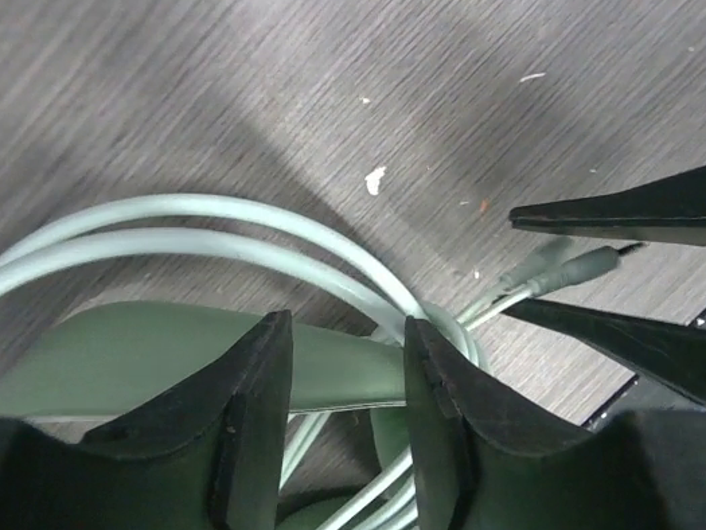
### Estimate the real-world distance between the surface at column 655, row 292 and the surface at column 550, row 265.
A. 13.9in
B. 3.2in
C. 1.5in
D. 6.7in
B

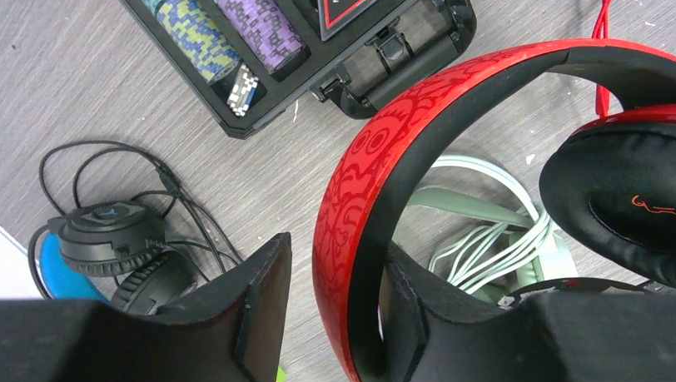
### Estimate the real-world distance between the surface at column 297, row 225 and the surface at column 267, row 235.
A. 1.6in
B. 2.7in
A

